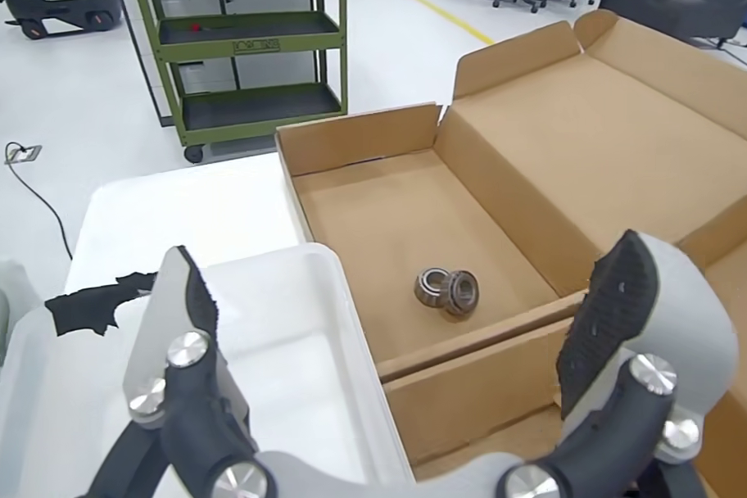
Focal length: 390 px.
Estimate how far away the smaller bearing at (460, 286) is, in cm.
33.1
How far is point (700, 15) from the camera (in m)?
2.396
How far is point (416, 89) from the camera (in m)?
1.948
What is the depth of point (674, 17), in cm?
236.5
